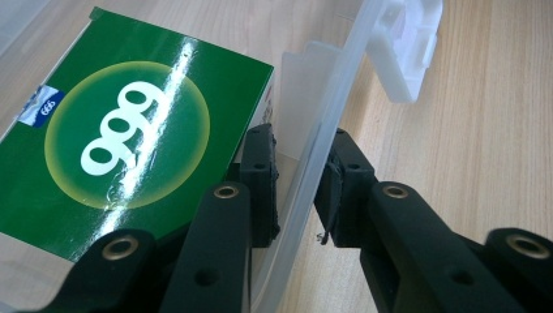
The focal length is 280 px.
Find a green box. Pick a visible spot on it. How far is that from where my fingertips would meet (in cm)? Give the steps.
Where the fingertips would meet: pixel (289, 144), depth ≈ 10.8 cm
Green box: pixel (120, 144), depth ≈ 9.3 cm
Ahead = object depth − fingertip depth = 9.3 − 10.8 = -1.5 cm
Right of the fingertips ≈ -5.6 cm
Down from the fingertips ≈ 0.0 cm
Straight-line distance = √(ahead² + right² + down²) = √((-1.5)² + (-5.6)² + 0.0²) = 5.8 cm
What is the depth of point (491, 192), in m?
0.175
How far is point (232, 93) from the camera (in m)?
0.102
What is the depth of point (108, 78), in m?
0.101
